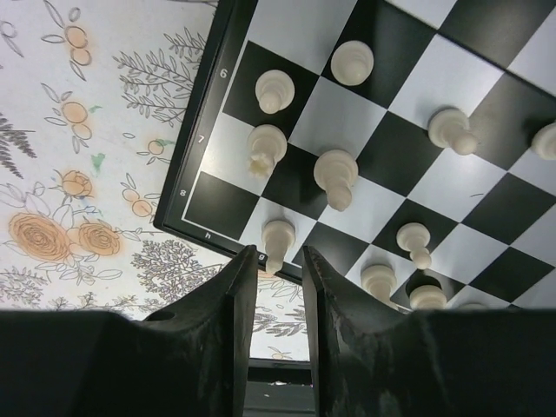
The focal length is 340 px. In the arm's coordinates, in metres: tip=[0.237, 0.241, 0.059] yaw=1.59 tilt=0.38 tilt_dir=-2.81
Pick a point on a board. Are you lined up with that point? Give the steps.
Board: pixel (479, 58)
Going straight down, the gripper lands at: (284, 222)
Gap right in the picture ≈ 0.076 m
Gap up in the picture ≈ 0.078 m
Picture right, in the arm's axes = (cos(yaw), sin(yaw)) = (cos(1.59), sin(1.59)) = (-0.019, 1.000)
Picture up, in the arm's axes = (-sin(yaw), cos(yaw)) = (-1.000, -0.019)
Move = gap right × picture right + gap up × picture up = 0.076 × (-0.019, 1.000) + 0.078 × (-1.000, -0.019) = (-0.079, 0.075) m
Goal = tip + move = (0.237, 0.241) + (-0.079, 0.075) = (0.158, 0.316) m
Distance to move = √((-0.079)² + 0.075²) = 0.109 m
Lined up (within 0.02 m)? 0.109 ≥ 0.02, so no
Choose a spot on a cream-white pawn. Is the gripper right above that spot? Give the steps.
Cream-white pawn: pixel (336, 169)
Going straight down, the gripper lands at: (284, 222)
Gap right in the picture ≈ 0.024 m
Gap up in the picture ≈ 0.034 m
Picture right, in the arm's axes = (cos(yaw), sin(yaw)) = (cos(1.59), sin(1.59)) = (-0.019, 1.000)
Picture up, in the arm's axes = (-sin(yaw), cos(yaw)) = (-1.000, -0.019)
Move = gap right × picture right + gap up × picture up = 0.024 × (-0.019, 1.000) + 0.034 × (-1.000, -0.019) = (-0.034, 0.023) m
Goal = tip + move = (0.237, 0.241) + (-0.034, 0.023) = (0.203, 0.264) m
Distance to move = √((-0.034)² + 0.023²) = 0.041 m
Lined up (within 0.02 m)? 0.041 ≥ 0.02, so no
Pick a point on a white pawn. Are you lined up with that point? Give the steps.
White pawn: pixel (448, 126)
Going straight down, the gripper lands at: (284, 222)
Gap right in the picture ≈ 0.067 m
Gap up in the picture ≈ 0.053 m
Picture right, in the arm's axes = (cos(yaw), sin(yaw)) = (cos(1.59), sin(1.59)) = (-0.019, 1.000)
Picture up, in the arm's axes = (-sin(yaw), cos(yaw)) = (-1.000, -0.019)
Move = gap right × picture right + gap up × picture up = 0.067 × (-0.019, 1.000) + 0.053 × (-1.000, -0.019) = (-0.054, 0.066) m
Goal = tip + move = (0.237, 0.241) + (-0.054, 0.066) = (0.183, 0.307) m
Distance to move = √((-0.054)² + 0.066²) = 0.085 m
Lined up (within 0.02 m)? 0.085 ≥ 0.02, so no
